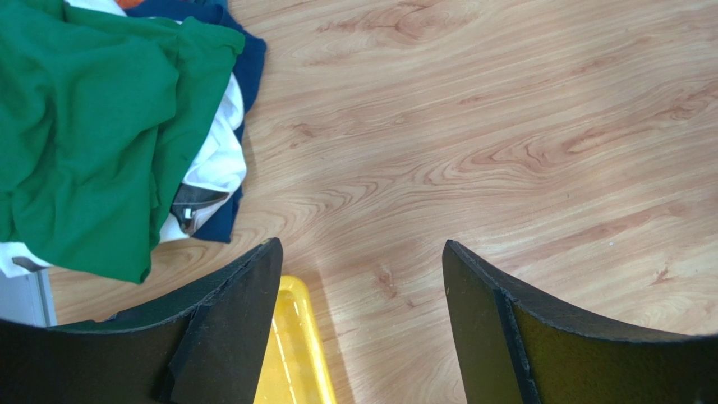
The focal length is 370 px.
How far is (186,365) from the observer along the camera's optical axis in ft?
0.233

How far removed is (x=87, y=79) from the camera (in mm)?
238

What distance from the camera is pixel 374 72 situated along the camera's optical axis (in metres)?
0.402

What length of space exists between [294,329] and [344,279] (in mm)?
67

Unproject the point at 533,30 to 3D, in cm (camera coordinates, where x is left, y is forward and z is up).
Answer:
(-19.4, 41.2, 20.0)

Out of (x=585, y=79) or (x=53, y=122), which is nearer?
(x=53, y=122)

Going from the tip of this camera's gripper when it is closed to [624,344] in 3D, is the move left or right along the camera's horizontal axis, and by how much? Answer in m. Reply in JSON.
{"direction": "right", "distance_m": 0.035}

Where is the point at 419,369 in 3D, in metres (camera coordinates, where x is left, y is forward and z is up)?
(-0.054, 0.354, -0.160)

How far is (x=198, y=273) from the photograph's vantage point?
36.5 cm

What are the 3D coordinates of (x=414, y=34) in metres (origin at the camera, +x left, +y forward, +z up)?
(-0.057, 0.410, 0.193)

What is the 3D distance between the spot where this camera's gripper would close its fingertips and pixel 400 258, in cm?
22.7

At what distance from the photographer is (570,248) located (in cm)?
37.4

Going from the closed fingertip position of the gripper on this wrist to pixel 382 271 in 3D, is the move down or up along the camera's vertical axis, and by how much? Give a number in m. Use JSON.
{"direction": "down", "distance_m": 0.048}

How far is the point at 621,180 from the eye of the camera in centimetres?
38.6

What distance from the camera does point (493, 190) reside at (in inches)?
15.07

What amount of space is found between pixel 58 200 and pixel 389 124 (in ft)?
0.964

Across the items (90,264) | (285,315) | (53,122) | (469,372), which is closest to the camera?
(469,372)

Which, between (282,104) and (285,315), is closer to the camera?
(285,315)

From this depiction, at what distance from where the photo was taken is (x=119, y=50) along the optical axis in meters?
0.245

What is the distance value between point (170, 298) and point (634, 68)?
1.666 ft

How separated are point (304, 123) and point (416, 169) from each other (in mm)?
130

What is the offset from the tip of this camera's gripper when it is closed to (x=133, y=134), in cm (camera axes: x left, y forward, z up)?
(16.1, 10.4, 6.9)

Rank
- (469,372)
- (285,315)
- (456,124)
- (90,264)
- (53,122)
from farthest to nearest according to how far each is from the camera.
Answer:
(456,124) > (285,315) > (90,264) > (53,122) > (469,372)

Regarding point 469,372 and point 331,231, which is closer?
point 469,372

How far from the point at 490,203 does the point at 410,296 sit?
0.128 meters

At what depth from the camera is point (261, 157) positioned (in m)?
0.385

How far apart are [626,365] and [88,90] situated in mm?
307
